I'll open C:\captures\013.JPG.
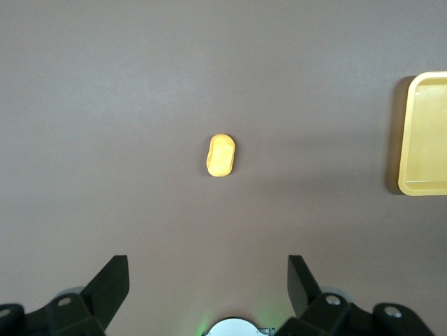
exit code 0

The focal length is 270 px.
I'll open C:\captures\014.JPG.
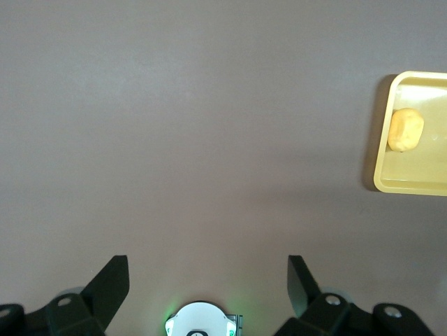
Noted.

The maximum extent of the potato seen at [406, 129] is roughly 9.5 cm.
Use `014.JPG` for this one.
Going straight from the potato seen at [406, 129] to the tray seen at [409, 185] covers 14.0 cm.
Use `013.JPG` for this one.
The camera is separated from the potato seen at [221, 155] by 58.0 cm.
